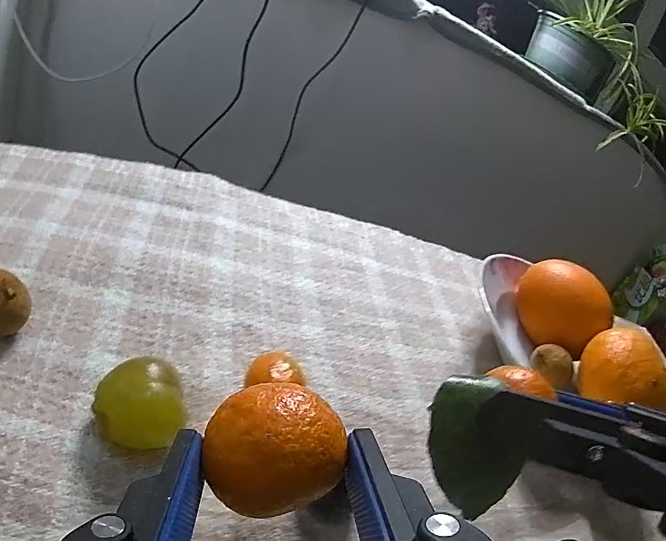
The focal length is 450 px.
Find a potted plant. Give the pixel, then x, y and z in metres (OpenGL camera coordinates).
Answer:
(572, 42), at (0.407, 0.386, -0.600)

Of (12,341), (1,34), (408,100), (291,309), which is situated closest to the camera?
(12,341)

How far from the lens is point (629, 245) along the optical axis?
32.60 inches

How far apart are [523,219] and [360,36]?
0.42 meters

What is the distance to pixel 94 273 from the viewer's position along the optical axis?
19.1 centimetres

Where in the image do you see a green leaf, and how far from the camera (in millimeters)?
(474, 447), 129 millimeters

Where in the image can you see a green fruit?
(138, 403)

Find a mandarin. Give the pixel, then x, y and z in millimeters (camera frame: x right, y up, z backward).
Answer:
[275, 461], at (-13, -45, -98)

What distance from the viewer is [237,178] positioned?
59.6cm

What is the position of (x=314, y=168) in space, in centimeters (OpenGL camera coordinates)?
(-2.4, 14.3, -61.6)

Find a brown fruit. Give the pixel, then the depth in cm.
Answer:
(1, 302), 13.4 cm

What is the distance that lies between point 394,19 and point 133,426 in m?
0.54

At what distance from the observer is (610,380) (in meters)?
0.21

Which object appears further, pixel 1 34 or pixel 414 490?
pixel 1 34

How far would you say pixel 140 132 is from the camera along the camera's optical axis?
1.680ft

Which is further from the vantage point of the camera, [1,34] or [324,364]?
[1,34]

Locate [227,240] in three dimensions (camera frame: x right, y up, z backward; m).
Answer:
(-0.060, 0.018, -0.253)

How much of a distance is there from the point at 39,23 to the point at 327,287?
497 millimetres

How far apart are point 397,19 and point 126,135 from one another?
37.1 cm

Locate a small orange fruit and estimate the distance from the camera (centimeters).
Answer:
(275,368), 16.8 centimeters

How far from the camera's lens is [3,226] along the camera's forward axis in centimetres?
18.6

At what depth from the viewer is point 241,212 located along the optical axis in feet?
0.93

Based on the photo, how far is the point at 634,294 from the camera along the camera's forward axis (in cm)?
85.6
